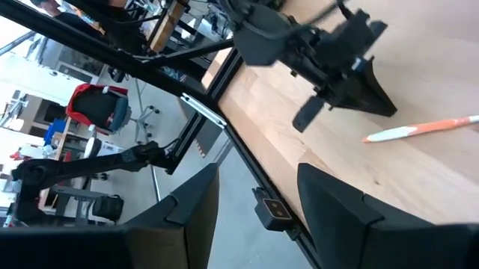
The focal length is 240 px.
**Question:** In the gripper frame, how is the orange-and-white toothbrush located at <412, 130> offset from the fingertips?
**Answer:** right 215 mm, down 52 mm and forward 199 mm

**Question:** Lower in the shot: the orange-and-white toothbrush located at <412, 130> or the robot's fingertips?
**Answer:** the robot's fingertips

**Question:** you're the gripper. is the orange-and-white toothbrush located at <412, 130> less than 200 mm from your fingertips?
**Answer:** nope

